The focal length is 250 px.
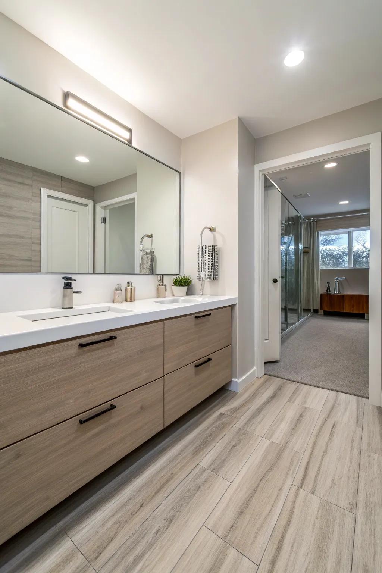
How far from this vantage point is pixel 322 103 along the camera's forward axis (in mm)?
2014

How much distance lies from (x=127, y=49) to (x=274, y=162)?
4.85ft

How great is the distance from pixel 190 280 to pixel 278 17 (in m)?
1.80

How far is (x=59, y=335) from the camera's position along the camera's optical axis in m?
0.96

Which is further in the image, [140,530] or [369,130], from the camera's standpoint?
[369,130]

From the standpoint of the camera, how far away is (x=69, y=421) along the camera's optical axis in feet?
3.30

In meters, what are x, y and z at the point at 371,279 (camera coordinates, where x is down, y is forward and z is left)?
(-0.06, 2.03, -1.45)

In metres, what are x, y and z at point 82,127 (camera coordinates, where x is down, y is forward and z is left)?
(-1.04, 1.65, 0.71)

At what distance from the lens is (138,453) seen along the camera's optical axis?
1.45m

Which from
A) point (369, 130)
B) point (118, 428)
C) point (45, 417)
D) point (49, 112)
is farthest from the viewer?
point (369, 130)

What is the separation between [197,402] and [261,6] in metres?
2.29

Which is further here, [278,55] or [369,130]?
[369,130]

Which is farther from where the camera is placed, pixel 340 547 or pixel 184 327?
pixel 184 327

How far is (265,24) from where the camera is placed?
1.38m

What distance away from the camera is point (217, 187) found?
2.27 m

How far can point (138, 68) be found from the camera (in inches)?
65.4

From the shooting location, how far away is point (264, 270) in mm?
2719

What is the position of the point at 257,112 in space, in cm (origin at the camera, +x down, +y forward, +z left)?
(-146, 212, -56)

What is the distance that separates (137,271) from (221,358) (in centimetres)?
98

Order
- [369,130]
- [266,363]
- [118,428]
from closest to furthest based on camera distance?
1. [118,428]
2. [369,130]
3. [266,363]

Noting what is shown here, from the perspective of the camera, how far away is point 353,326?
491cm

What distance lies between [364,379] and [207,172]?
97.0 inches

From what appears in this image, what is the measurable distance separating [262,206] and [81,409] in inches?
90.1
